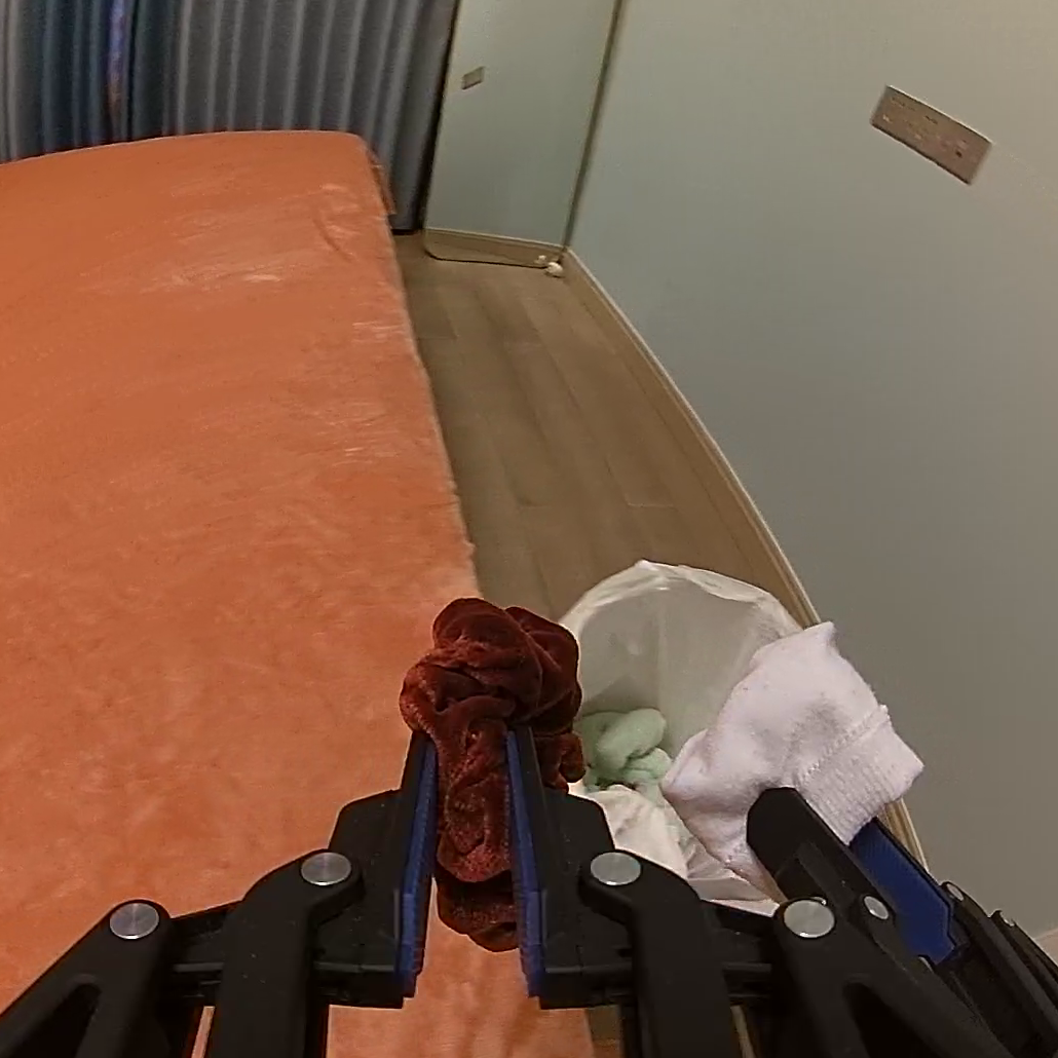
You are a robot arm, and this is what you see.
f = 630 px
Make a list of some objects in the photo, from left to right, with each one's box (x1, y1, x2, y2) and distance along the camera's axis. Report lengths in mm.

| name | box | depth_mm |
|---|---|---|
| white trash bin | [562, 561, 801, 907] | 477 |
| light green cloth | [575, 709, 672, 802] | 514 |

